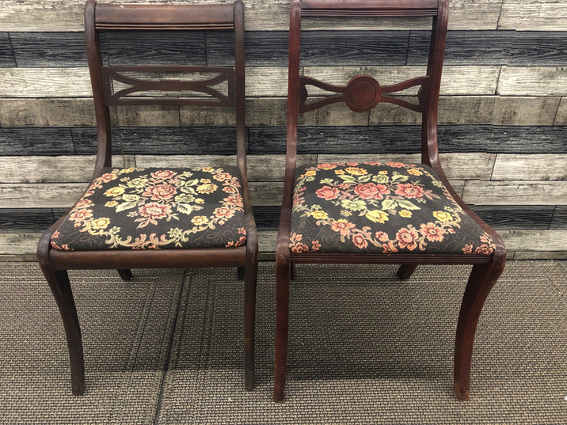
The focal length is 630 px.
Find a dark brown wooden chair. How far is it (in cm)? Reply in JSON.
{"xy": [378, 185], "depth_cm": 136.9}
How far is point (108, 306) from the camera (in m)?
1.625
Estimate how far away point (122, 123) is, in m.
1.600
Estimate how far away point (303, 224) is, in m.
1.268
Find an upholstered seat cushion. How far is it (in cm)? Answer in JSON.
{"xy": [379, 211], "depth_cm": 128.1}
